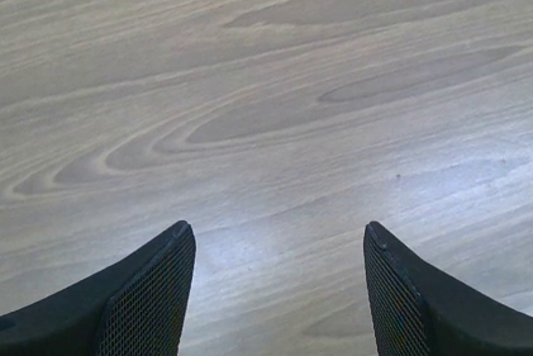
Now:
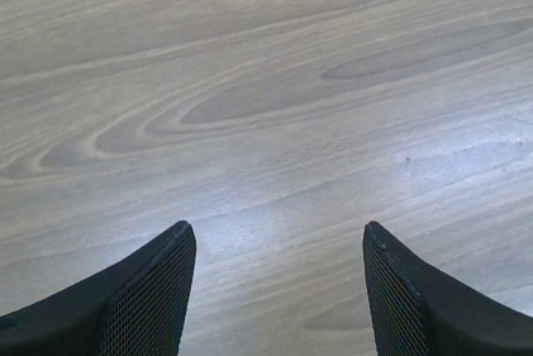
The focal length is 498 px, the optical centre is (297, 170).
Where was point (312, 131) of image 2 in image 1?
[308, 149]
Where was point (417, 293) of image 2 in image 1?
on the gripper
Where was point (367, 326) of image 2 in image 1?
[363, 331]
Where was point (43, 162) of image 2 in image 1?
[57, 179]
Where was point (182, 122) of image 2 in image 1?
[188, 141]
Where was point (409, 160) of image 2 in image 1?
[399, 176]
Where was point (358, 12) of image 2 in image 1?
[352, 40]
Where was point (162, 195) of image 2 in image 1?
[168, 209]
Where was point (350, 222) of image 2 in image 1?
[344, 234]
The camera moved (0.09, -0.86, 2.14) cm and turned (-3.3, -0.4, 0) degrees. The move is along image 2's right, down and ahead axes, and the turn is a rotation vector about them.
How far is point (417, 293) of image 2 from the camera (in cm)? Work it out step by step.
Match in image 1: it moves with the camera, so can't triangulate
Depth by eye ~ 9.0 cm
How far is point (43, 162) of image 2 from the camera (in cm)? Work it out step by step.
Match in image 1: (57, 179)
Lens distortion: small
With the camera's turn undone = (57, 179) rotated by (3.3, 0.4, 0) degrees = (61, 150)
Parallax in x = 61 - 43 = 18 px
Pixels from centre = 61 - 297 = -236 px
Depth = (focal length * move right - pixels from centre * move ahead) / parallax = (498 * 0.09 - (-236) * 2.14) / 18 = (44.82 - (-505.04)) / 18 = 549.86 / 18 = 30.5 cm
